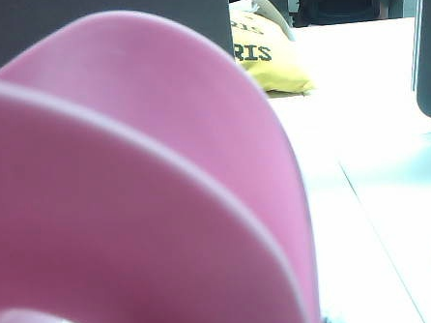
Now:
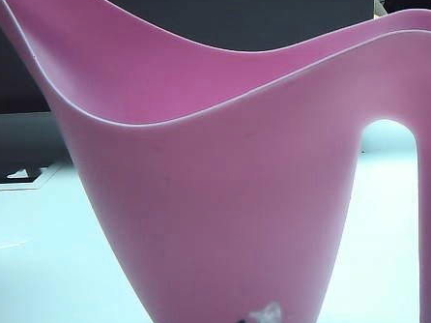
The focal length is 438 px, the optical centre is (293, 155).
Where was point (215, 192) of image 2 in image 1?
out of view
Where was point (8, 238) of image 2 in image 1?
out of view
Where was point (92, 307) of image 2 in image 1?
out of view
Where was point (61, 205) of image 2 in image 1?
out of view
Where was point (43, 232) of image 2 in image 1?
out of view
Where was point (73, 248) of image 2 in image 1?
out of view
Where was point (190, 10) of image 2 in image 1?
out of view
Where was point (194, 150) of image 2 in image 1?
out of view
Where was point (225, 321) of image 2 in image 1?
out of view
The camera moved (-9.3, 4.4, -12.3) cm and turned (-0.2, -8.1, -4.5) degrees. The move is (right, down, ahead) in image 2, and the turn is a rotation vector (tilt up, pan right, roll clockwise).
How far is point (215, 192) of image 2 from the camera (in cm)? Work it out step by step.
Same point in image 1: out of view, so can't triangulate
Depth by eye ≈ 18.3 cm
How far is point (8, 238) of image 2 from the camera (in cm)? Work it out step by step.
Same point in image 1: out of view, so can't triangulate
Depth by eye ≈ 42.7 cm
